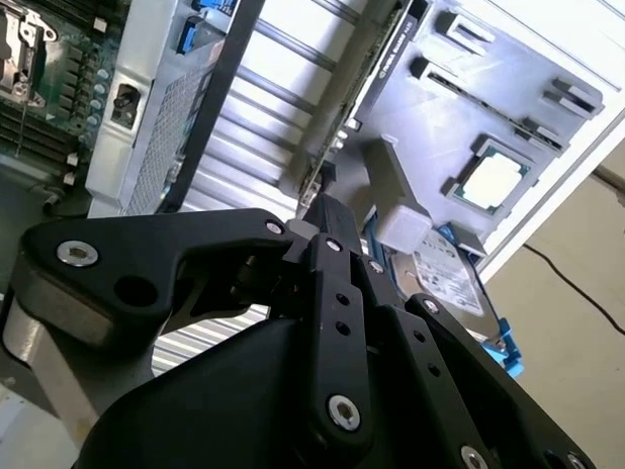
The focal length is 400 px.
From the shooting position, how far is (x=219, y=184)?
385 millimetres

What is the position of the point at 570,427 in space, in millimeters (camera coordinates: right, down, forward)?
(1308, 976, 2007)

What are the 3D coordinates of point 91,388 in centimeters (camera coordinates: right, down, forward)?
(-3.4, 2.4, 6.2)

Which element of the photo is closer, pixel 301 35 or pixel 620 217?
pixel 301 35

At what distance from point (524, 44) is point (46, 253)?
36.0 centimetres

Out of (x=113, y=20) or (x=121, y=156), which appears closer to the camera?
(x=121, y=156)

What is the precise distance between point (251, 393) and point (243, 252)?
1.60 inches

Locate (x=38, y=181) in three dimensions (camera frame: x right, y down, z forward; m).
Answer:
(-0.240, -0.047, 0.348)

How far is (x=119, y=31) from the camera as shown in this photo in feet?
0.962

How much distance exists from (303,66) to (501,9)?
159 mm

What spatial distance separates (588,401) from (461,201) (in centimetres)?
210.5

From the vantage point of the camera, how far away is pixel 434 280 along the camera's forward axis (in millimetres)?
312

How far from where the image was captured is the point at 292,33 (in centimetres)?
31.6

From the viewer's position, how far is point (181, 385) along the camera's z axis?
0.202 ft

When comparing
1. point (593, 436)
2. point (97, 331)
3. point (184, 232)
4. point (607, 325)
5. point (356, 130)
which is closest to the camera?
point (97, 331)

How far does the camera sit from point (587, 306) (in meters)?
1.590

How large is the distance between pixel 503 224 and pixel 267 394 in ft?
1.300

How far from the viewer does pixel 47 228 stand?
7.0 cm

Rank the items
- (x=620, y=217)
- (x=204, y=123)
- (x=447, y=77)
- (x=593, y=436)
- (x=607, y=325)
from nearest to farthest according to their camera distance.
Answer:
(x=447, y=77) < (x=204, y=123) < (x=620, y=217) < (x=607, y=325) < (x=593, y=436)

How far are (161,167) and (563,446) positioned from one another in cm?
27.1

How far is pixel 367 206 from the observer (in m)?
0.358

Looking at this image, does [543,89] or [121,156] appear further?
[543,89]

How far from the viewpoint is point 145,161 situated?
22.4 centimetres
